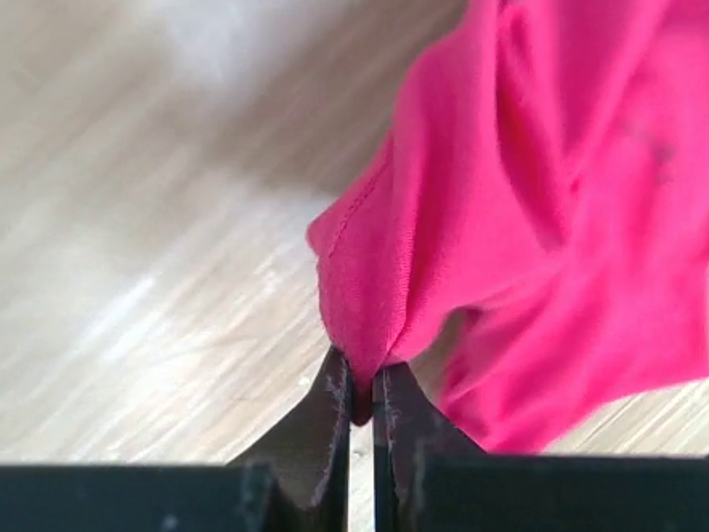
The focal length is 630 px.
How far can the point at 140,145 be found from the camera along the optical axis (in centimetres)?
23.6

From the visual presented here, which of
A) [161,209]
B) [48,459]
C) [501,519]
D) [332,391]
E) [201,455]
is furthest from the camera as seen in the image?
[201,455]

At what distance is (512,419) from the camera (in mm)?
282

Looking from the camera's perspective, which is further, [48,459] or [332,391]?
[48,459]

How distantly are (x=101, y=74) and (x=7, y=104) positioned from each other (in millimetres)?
33

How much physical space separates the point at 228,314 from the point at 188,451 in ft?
0.230

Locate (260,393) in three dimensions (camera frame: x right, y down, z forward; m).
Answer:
(-0.043, 0.058, 0.289)

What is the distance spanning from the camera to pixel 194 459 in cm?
29.2

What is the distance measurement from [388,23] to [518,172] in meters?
0.081

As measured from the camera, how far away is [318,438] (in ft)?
0.293

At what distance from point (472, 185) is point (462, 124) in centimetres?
2.1

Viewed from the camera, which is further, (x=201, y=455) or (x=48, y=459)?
(x=201, y=455)

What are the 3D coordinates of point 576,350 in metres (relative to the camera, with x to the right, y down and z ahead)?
(0.099, 0.037, 0.275)

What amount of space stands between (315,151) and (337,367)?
0.147m

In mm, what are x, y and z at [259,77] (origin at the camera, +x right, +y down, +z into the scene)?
(-36, -71, 239)

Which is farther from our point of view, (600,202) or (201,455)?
(201,455)

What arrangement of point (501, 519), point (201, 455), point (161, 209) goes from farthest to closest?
point (201, 455), point (161, 209), point (501, 519)

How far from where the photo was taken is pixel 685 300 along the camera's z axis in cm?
29.9

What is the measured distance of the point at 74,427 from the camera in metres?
0.268

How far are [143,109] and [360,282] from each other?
0.443 ft

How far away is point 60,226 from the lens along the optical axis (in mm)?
238

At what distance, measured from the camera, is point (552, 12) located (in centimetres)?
22.5

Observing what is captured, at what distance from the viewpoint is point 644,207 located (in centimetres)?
26.4
